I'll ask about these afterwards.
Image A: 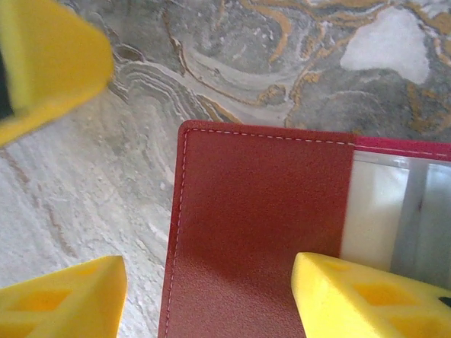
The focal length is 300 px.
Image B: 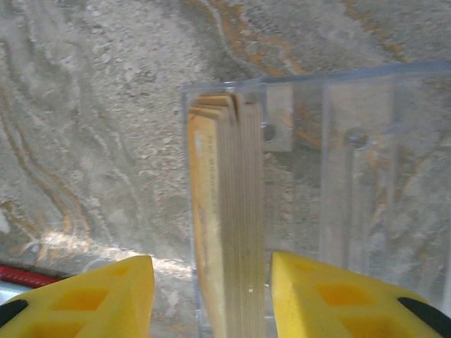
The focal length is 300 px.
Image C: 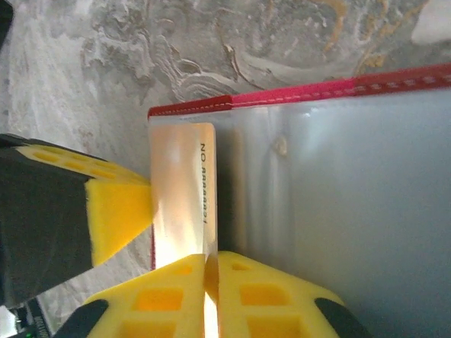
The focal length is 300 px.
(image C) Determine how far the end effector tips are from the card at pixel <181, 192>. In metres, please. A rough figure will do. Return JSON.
{"result_m": 0.03}

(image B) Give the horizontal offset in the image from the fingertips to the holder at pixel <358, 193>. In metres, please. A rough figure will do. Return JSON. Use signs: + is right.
{"right_m": 0.07}

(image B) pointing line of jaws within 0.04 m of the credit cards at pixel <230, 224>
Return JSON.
{"result": true}

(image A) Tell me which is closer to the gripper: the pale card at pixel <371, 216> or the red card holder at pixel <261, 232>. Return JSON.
{"result": "red card holder"}

